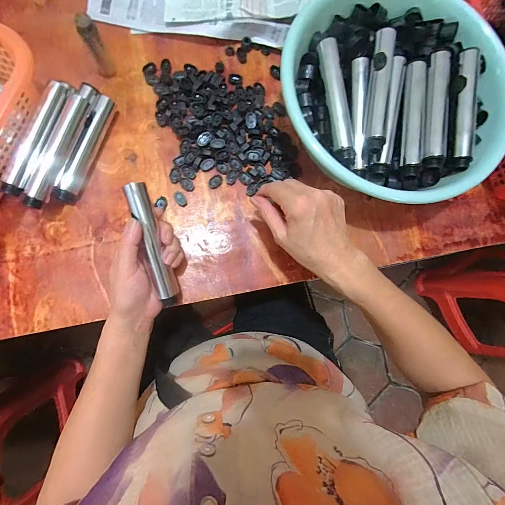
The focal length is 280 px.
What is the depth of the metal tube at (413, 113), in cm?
35.6
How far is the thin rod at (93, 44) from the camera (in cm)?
36.2
